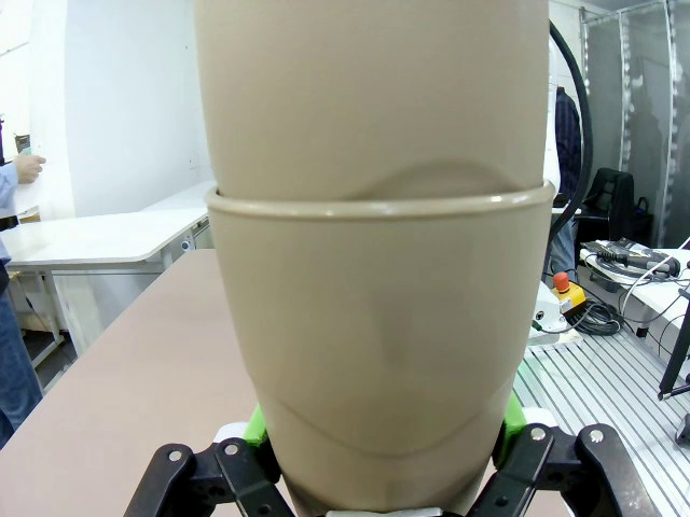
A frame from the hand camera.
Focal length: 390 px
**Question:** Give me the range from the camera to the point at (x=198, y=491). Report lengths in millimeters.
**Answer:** 90 millimeters.

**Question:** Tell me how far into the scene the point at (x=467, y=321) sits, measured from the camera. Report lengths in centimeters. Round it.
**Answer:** 7 centimeters.

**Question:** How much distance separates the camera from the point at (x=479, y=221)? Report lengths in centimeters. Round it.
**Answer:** 6 centimeters.

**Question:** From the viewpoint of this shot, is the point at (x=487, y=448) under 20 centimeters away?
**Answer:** Yes.

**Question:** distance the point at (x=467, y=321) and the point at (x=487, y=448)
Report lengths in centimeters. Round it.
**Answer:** 5 centimeters.

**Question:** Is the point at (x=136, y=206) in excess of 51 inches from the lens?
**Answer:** Yes.

